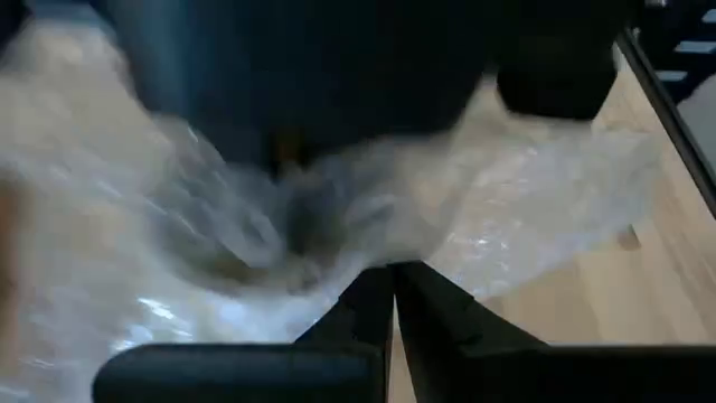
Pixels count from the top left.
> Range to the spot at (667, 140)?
11.9 inches
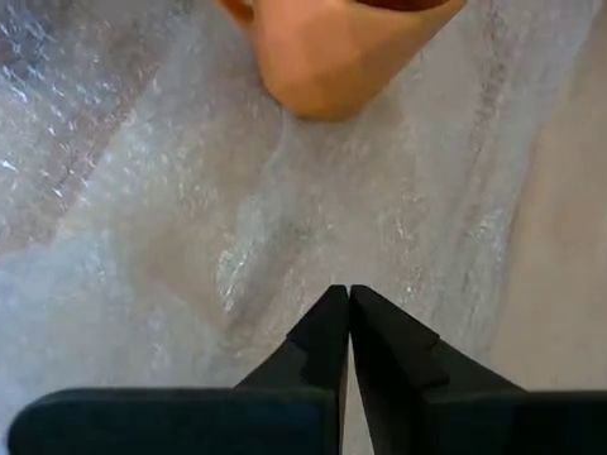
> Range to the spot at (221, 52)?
9.3 inches
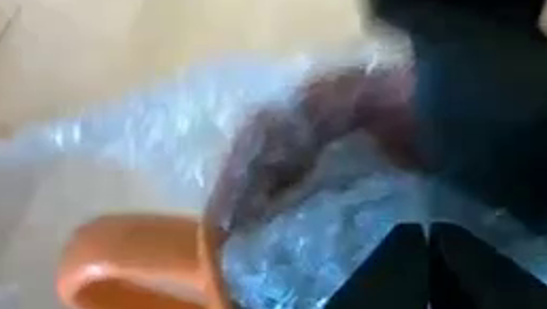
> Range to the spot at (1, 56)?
10.6 inches
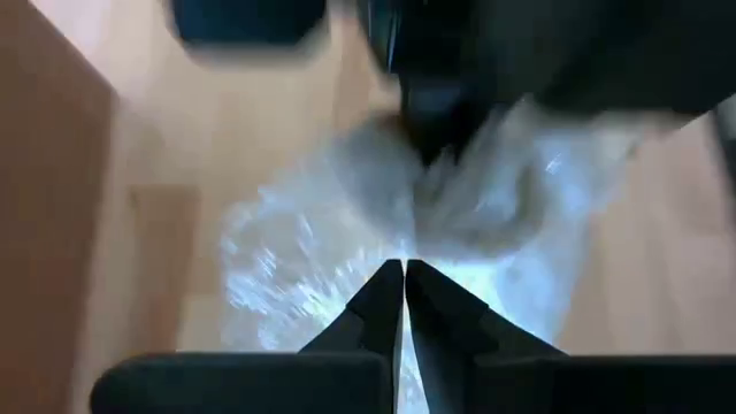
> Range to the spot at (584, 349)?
9.5 inches
